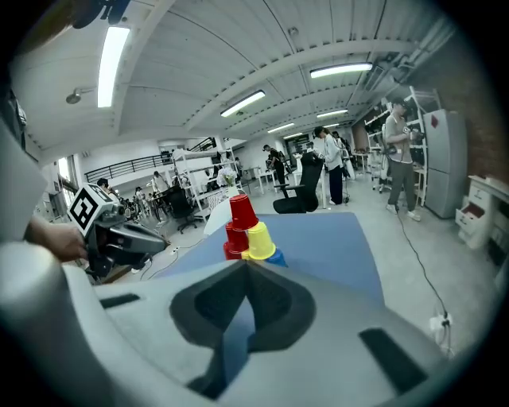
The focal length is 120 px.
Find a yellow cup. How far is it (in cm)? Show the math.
Position in the image: (262, 248)
Endpoints: (249, 246), (269, 237)
Apparent size = sqrt((269 - 249)^2 + (246 - 237)^2) = 22 px
Physical size ≈ 5.5 cm
Depth = focal length * physical size / apparent size = 120 * 5.5 / 22 = 30.0 cm
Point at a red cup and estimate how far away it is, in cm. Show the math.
Position in the image: (244, 218)
Endpoints: (242, 194), (246, 230)
Apparent size = sqrt((246 - 242)^2 + (230 - 194)^2) = 36 px
Physical size ≈ 8.7 cm
Depth = focal length * physical size / apparent size = 120 * 8.7 / 36 = 29.0 cm
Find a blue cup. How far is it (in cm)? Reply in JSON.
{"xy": [276, 259], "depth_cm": 27.3}
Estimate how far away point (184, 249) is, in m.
1.99
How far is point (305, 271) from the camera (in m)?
0.29
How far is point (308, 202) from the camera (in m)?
1.42
